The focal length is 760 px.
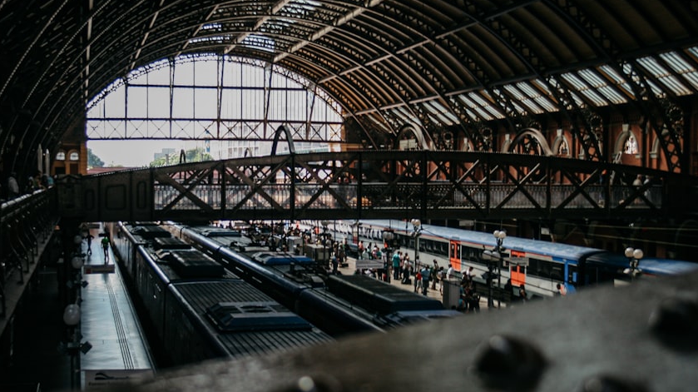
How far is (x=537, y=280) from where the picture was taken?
26298mm

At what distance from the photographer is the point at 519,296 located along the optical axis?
25.9 meters

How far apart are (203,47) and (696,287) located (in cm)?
5736

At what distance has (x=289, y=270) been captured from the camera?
755 inches

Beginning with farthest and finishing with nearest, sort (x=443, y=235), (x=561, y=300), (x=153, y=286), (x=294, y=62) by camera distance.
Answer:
(x=294, y=62)
(x=443, y=235)
(x=153, y=286)
(x=561, y=300)

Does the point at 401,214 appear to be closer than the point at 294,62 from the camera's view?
Yes

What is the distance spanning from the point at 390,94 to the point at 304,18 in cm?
1040

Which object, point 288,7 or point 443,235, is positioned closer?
point 443,235

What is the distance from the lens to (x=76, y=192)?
24138 millimetres

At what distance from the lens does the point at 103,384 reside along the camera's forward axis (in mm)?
11752

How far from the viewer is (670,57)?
1216 inches

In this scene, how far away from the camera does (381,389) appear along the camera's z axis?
1.00 meters

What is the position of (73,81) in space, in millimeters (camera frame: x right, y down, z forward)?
(-9497, -3931, 26303)

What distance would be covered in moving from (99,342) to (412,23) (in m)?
25.4

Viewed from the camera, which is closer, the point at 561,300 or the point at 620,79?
the point at 561,300

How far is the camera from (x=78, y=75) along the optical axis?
25736 mm

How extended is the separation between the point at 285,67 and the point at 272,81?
1603 millimetres

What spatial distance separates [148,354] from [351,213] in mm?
8500

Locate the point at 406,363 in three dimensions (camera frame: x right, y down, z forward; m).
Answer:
(0.08, 0.24, 1.06)

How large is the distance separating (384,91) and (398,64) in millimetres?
6912

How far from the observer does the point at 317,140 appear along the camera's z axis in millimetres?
62764

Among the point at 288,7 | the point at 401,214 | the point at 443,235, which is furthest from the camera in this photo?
the point at 288,7

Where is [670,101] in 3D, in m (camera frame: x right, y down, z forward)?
(14.06, -4.11, 32.93)
